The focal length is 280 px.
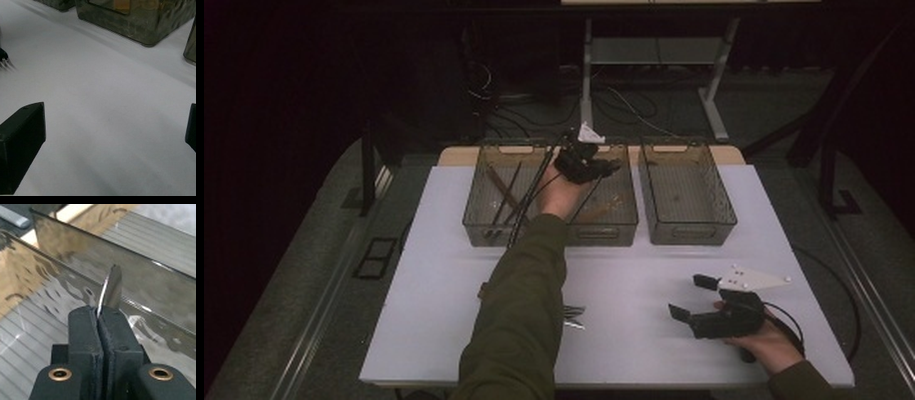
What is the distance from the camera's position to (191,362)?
0.171 m

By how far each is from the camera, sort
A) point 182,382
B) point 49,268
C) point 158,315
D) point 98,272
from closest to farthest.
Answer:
point 182,382 → point 158,315 → point 49,268 → point 98,272

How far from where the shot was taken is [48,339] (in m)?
0.237

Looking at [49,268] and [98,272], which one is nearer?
[49,268]

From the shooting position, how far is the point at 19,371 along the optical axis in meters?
0.216

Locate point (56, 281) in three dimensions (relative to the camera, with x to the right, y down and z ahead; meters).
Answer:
(-0.032, -0.016, 0.212)

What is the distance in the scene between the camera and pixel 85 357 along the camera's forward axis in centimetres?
7.9

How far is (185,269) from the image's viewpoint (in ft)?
0.985

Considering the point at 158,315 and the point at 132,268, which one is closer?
the point at 158,315

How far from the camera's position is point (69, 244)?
0.236 metres

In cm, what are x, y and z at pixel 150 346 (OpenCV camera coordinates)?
(3.4, 3.0, 18.8)

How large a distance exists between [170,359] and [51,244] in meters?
0.143

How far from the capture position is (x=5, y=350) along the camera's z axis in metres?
0.228

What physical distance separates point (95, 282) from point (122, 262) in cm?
3.9

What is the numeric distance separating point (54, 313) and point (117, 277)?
0.128 meters

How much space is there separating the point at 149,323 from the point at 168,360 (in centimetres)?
3.1

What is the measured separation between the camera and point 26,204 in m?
1.582

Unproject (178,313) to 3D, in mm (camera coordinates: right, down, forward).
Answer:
(58, 9, 210)

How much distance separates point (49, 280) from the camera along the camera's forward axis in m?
0.218

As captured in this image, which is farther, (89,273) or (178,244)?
(178,244)

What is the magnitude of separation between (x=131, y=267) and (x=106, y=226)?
0.154 meters

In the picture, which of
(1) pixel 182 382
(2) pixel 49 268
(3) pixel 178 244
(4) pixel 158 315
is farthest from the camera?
(3) pixel 178 244

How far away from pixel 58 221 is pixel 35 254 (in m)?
0.038
